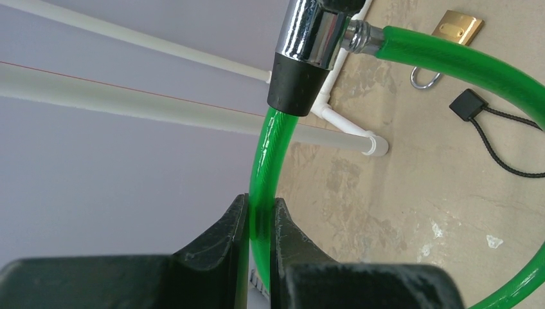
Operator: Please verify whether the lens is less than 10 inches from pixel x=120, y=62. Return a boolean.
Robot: False
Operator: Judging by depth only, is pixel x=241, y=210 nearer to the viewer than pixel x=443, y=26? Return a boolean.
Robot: True
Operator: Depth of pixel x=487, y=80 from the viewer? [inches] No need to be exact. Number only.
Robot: 3
